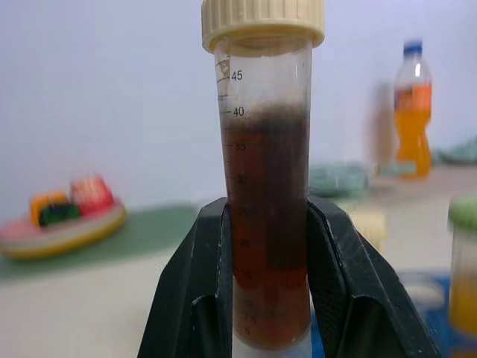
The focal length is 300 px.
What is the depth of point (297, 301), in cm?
8.9
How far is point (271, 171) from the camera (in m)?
0.077
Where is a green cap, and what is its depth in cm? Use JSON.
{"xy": [463, 209], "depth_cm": 15.2}
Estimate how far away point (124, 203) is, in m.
0.597
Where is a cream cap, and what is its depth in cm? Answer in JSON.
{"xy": [224, 16], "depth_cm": 6.7}
